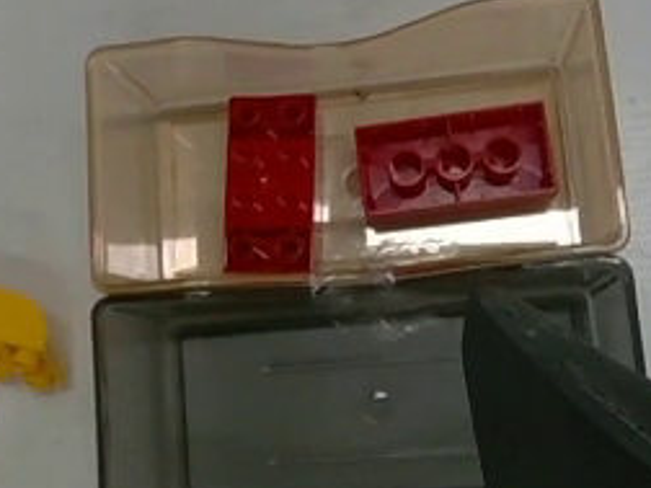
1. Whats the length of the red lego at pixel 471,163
6.4 cm
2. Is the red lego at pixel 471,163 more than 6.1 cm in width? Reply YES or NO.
NO
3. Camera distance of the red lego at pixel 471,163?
34.0 cm
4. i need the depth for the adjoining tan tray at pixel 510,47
34.0 cm
